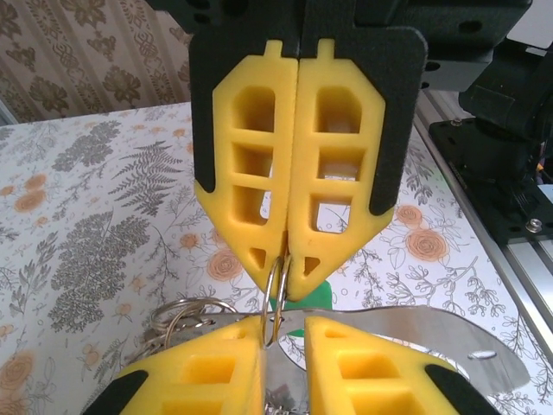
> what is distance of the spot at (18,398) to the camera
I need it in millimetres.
about 277 millimetres
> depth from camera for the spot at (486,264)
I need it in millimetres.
about 313 millimetres
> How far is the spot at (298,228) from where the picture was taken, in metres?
about 0.086 metres
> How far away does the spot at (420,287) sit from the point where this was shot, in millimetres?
about 304 millimetres
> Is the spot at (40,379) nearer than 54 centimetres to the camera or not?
yes
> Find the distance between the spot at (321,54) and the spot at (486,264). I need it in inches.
about 12.4 inches
